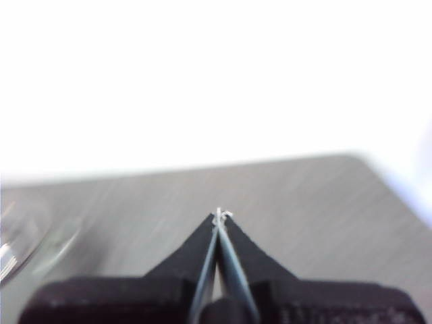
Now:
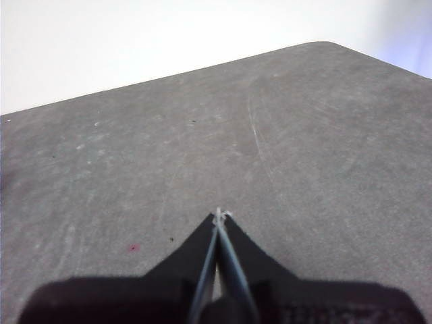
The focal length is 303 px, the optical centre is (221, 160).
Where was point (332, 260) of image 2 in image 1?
out of view
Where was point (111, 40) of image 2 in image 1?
[193, 128]
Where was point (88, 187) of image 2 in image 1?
hidden
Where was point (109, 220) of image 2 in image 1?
hidden
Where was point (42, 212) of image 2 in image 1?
hidden
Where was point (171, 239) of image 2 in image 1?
out of view
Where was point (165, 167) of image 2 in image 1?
hidden
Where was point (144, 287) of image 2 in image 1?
on the gripper
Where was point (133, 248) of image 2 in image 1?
out of view
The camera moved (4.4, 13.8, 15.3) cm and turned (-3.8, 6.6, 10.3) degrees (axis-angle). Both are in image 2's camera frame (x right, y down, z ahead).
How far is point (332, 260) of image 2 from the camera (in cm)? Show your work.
In image 1: out of view, so can't triangulate
Estimated depth ≈ 24.2 cm
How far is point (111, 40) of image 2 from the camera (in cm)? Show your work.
In image 1: (193, 128)
Lens distortion: small
With the camera's turn undone = (193, 128) rotated by (3.8, -6.6, -10.3) degrees = (150, 116)
Parallax in y = 116 - 40 = 76 px
Pixels from centre = 116 - 160 = -44 px
Depth = (focal length * move down - pixels from centre * move ahead) / parallax = (303 * 13.8 - (-44) * 15.3) / 76 = (4181.4 - (-673.2)) / 76 = 4854.6 / 76 = 63.9 cm
